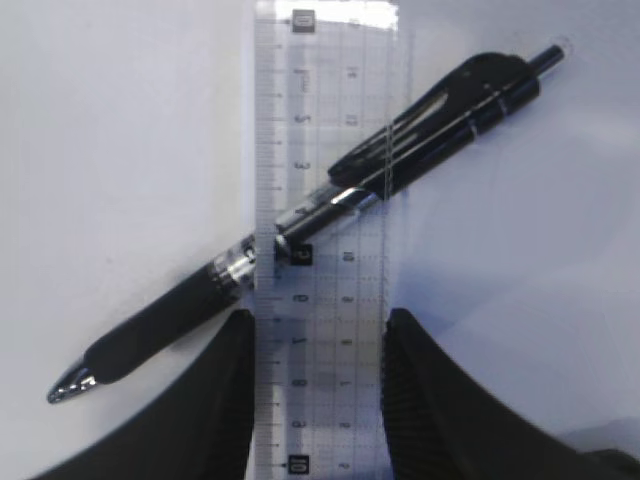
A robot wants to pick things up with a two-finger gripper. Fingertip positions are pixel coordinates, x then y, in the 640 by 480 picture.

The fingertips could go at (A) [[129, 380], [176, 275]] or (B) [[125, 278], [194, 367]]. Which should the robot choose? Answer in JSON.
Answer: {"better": "B", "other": "too_narrow"}

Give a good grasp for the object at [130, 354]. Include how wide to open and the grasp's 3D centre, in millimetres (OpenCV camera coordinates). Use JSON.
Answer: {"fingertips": [[119, 267], [200, 377]], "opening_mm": 35, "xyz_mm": [-41, 26, 125]}

